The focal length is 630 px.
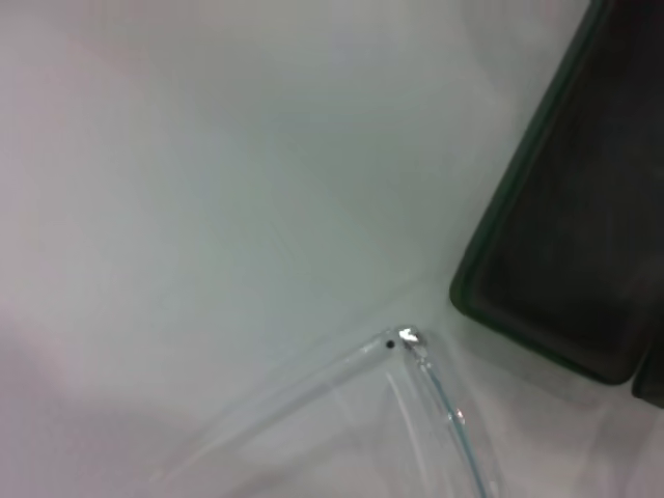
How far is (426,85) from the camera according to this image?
0.224 metres

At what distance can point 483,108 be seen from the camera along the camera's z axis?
0.739 feet

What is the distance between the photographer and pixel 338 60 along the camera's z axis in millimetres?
221

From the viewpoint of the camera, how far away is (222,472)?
0.675 ft

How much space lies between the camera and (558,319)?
20.8 cm

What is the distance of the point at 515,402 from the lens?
21.5 cm

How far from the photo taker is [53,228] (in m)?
0.208

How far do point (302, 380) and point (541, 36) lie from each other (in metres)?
0.149

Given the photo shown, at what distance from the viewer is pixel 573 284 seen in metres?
0.210

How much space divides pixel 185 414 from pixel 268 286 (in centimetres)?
4.9

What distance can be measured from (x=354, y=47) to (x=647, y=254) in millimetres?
123

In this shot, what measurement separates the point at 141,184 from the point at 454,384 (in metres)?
0.126

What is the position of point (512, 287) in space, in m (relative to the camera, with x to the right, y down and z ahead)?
(0.057, 0.012, 0.208)

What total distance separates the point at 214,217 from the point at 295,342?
5.1 centimetres

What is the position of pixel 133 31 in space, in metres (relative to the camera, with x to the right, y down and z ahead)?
(-0.070, -0.075, 0.216)

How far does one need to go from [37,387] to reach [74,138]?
82mm

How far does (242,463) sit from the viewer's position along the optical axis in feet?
0.677

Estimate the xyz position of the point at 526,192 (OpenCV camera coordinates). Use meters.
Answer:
(0.063, -0.020, 0.212)
